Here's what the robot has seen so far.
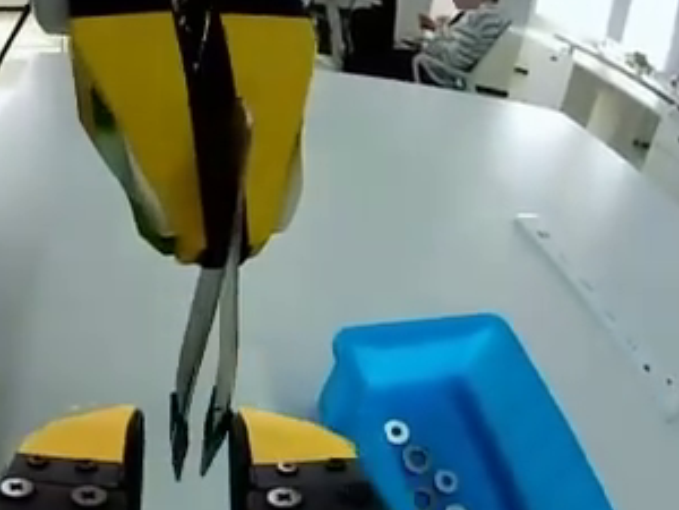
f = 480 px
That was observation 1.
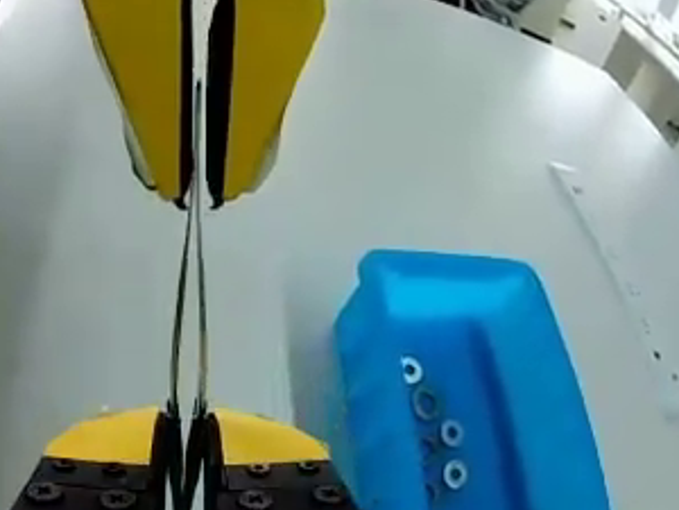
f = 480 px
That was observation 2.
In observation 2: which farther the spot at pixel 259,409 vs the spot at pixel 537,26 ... The spot at pixel 537,26.
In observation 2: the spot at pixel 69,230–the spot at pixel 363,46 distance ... 0.41 metres.
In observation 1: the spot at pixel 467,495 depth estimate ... 0.25 metres.
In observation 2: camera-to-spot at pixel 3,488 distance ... 0.14 metres.
